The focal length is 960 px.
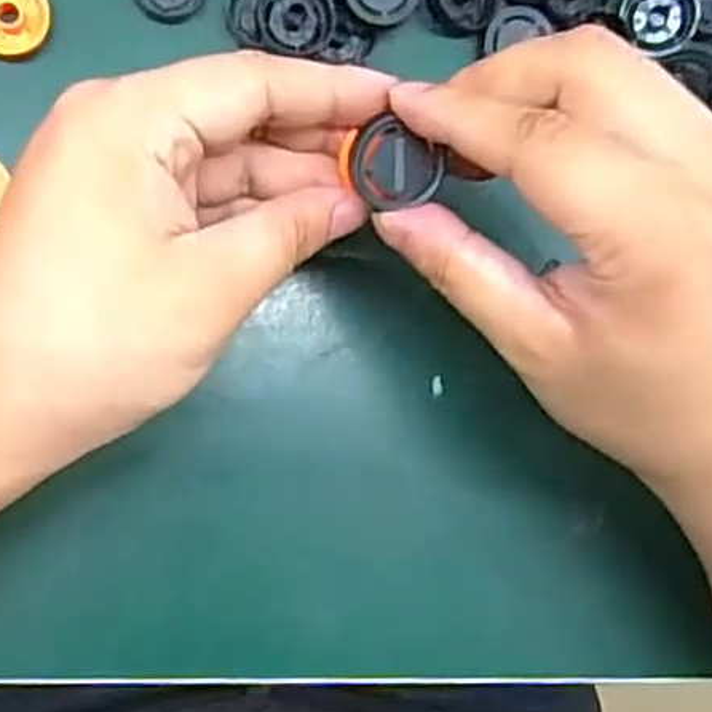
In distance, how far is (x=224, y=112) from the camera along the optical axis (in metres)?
0.234

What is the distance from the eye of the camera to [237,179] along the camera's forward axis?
0.271 meters

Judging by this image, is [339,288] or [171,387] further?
[339,288]

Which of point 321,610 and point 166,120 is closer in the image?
point 166,120

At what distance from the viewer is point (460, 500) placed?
13.48 inches

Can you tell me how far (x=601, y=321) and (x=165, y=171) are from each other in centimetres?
11.2

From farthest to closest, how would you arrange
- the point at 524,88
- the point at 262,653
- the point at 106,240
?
the point at 262,653 > the point at 524,88 > the point at 106,240

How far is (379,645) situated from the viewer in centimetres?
33.3

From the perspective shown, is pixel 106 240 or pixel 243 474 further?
pixel 243 474

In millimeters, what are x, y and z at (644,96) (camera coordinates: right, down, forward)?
(68, -61, 235)

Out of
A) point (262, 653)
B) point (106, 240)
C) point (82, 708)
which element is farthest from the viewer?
point (82, 708)

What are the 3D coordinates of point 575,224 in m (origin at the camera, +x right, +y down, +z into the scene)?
(0.051, -0.031, 0.230)

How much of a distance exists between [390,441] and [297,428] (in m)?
0.033

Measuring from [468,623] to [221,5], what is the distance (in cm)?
23.0

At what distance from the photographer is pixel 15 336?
22.5 centimetres

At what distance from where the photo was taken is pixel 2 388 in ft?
0.744

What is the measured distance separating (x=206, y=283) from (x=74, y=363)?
0.124 ft

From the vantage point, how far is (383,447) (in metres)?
0.338

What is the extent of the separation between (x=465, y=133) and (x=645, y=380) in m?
0.077

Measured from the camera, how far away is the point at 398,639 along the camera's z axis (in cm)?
33.4

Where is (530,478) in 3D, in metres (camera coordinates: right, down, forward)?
(0.062, 0.044, 0.344)

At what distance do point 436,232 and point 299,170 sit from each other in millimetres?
43

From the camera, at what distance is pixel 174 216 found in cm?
23.4
